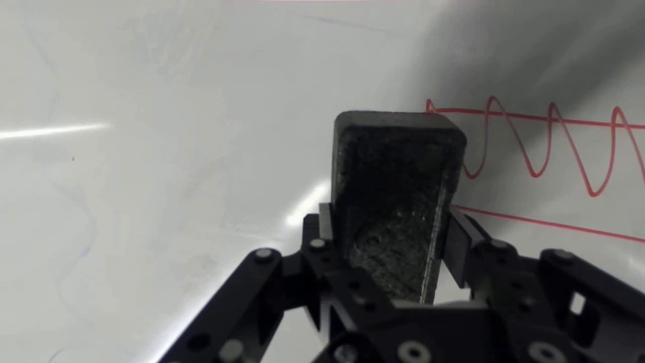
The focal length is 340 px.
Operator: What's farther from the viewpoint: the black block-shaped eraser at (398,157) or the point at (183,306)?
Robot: point at (183,306)
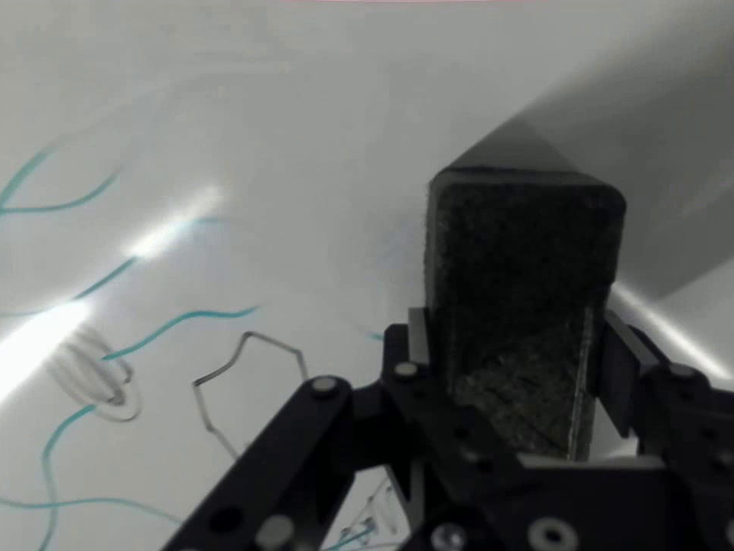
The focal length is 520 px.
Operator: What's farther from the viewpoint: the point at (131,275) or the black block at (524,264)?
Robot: point at (131,275)
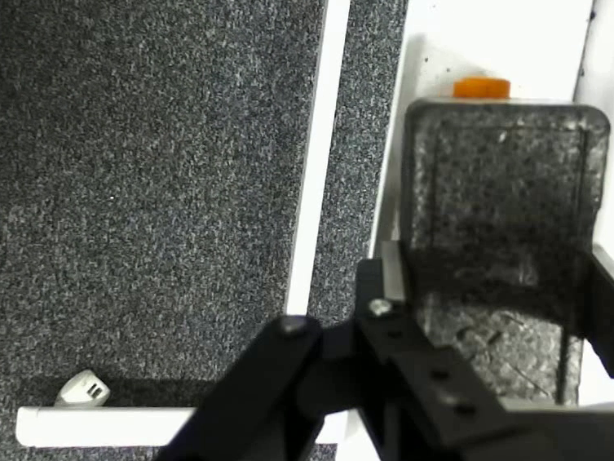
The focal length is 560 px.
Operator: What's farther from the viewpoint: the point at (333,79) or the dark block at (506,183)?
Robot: point at (333,79)
